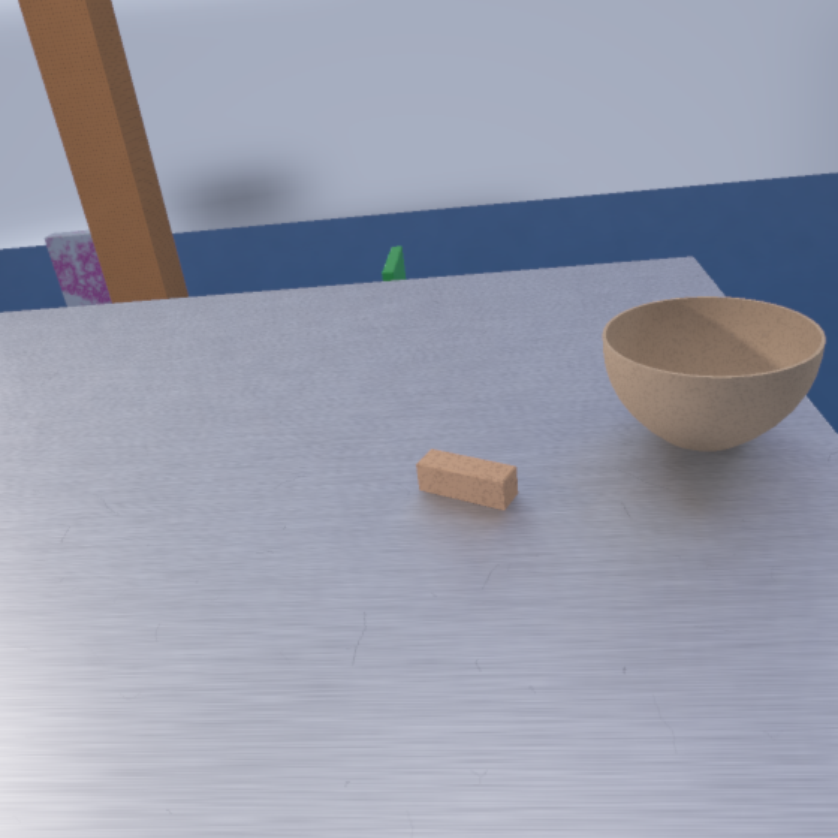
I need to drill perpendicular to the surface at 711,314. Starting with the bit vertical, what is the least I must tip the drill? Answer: 84°
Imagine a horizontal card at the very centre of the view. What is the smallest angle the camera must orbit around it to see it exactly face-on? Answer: 62°
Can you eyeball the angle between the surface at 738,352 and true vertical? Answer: 26°
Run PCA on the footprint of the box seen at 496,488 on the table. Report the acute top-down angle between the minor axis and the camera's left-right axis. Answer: 56°
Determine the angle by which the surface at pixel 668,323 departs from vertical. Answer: 10°
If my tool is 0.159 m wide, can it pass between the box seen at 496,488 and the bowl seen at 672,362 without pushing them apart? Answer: no
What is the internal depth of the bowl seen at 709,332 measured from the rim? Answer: 0.060 m
